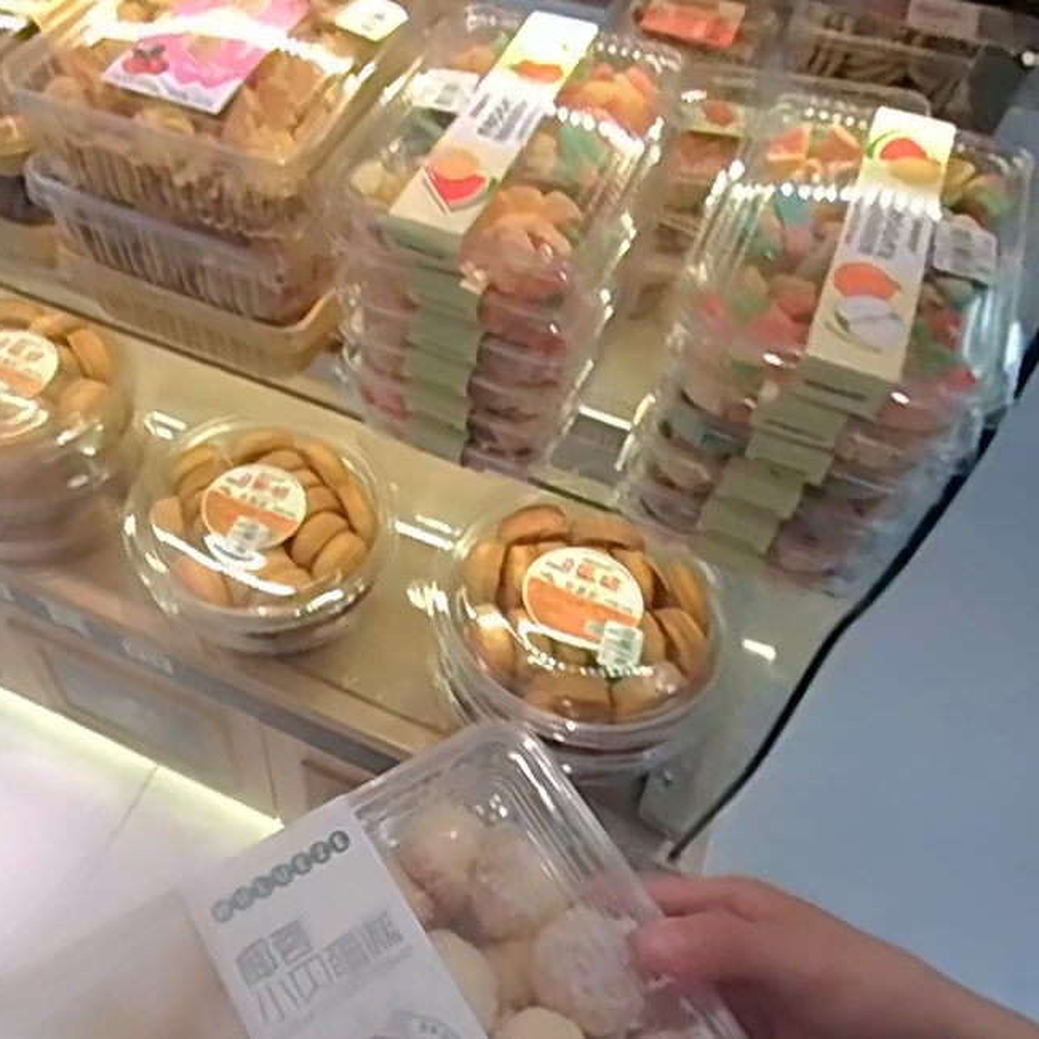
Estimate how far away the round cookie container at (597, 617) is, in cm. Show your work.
Edge pixels: (445, 562), (706, 699)
Physical span ≈ 25.2 cm
Apparent span = √((706 - 445)² + (699 - 562)²) = 295 px
Focal length ≈ 980 px
Depth = focal length × physical span / apparent span = 980 × 25.2 / 295 = 83.7 cm
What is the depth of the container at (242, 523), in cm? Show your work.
Edge pixels: (122, 533), (392, 533)
Physical span ≈ 26.5 cm
Apparent span = 392 - 122 = 270 px
Depth = focal length × physical span / apparent span = 980 × 26.5 / 270 = 96.2 cm
